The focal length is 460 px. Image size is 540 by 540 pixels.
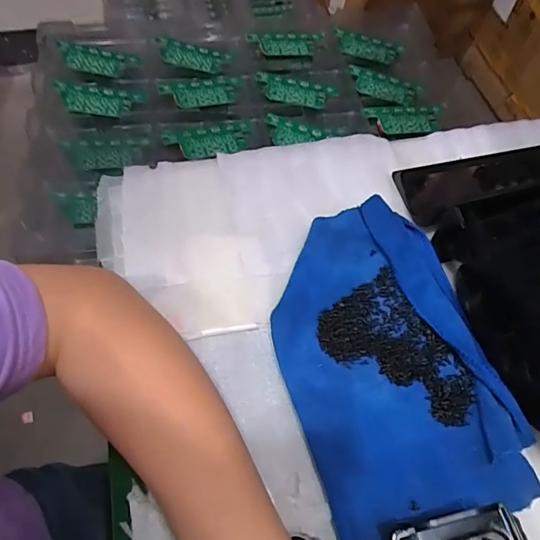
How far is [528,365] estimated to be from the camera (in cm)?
30.8

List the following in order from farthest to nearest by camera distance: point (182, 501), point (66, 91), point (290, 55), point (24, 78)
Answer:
point (24, 78), point (290, 55), point (66, 91), point (182, 501)

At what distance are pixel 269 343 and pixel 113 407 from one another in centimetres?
12.4

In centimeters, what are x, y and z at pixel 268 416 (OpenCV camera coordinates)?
(-0.1, 10.2, 32.2)

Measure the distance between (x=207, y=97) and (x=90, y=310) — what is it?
1.715 ft

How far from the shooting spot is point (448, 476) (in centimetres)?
30.6

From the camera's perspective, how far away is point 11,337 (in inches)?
9.99

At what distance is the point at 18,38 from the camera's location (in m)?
1.39

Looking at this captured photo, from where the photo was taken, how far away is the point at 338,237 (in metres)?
0.38

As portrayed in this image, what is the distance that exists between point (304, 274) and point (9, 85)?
4.998 ft

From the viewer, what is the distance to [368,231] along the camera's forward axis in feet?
1.29

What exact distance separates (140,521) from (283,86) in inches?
25.70

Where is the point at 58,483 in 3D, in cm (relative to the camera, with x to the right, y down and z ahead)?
(-21.0, 21.2, 46.0)

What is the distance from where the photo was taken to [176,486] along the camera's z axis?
0.835ft

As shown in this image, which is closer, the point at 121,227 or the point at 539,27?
the point at 121,227

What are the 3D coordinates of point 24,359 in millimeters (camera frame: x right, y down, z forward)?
(-138, 50, 260)

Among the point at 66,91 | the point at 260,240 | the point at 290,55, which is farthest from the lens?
the point at 290,55

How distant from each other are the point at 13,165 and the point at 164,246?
3.445 feet

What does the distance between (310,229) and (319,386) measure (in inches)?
5.09

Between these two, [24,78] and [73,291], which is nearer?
[73,291]

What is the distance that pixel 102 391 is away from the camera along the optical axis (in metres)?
0.27

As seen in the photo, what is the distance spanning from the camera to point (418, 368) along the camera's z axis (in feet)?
1.12

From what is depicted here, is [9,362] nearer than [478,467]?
Yes
